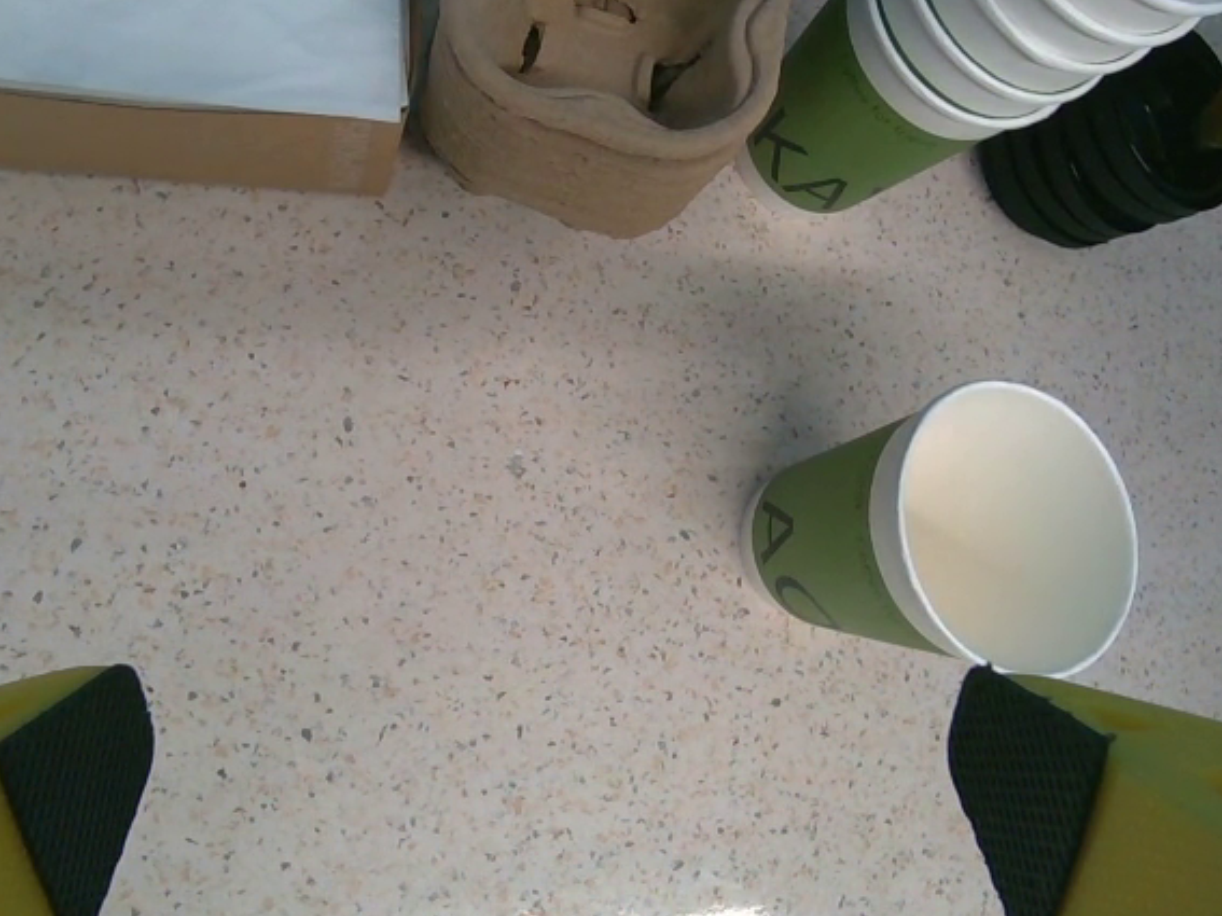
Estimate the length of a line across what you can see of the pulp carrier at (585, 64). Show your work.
True size: about 10.8 cm
Edge pixels: (429, 64), (781, 64)
Size in the image = 781 - 429 = 352 px
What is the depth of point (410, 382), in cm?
31.1
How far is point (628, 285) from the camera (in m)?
0.35
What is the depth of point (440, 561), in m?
0.30
